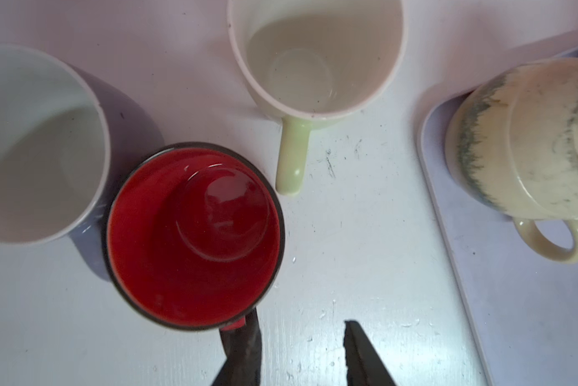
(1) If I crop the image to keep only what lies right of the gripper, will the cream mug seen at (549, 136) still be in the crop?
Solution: yes
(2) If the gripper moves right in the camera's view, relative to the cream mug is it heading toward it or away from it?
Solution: toward it
